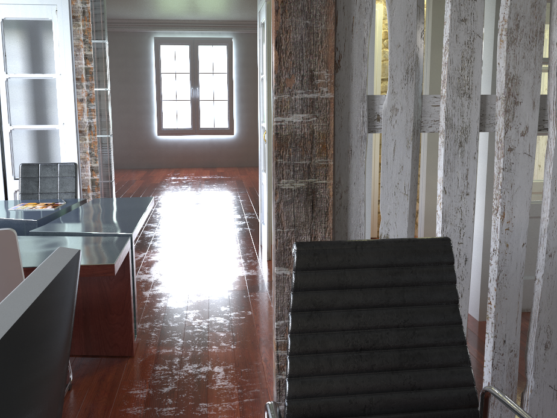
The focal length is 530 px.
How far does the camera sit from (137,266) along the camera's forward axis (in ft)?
14.9

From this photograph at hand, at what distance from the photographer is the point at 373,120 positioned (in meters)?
1.66

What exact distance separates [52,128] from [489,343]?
3.96 metres

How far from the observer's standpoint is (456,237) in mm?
1753

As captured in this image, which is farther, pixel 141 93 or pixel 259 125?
pixel 141 93

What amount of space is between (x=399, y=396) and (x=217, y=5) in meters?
8.60

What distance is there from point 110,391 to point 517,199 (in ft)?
6.65

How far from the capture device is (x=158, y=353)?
2995 mm

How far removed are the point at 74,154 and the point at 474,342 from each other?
11.4ft

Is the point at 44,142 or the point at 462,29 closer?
the point at 462,29

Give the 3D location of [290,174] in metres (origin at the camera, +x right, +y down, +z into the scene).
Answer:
(0.04, -0.11, 1.60)

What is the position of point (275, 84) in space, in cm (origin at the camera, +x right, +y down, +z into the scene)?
(-1, -36, 154)

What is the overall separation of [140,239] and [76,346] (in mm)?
2511

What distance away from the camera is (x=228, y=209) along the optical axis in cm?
693

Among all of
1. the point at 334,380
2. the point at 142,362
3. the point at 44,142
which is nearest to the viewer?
the point at 334,380

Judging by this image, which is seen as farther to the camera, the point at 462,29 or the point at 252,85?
the point at 252,85

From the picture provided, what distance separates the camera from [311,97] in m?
1.56

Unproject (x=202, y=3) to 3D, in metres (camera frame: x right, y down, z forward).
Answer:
(-1.27, -3.43, 8.72)

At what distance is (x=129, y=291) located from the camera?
2879mm

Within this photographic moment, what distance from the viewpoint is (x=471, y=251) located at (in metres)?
1.77

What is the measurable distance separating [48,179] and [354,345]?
3.39 meters

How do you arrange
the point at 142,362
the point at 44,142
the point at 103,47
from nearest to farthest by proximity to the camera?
the point at 142,362 < the point at 103,47 < the point at 44,142

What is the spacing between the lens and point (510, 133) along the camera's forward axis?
67.1 inches
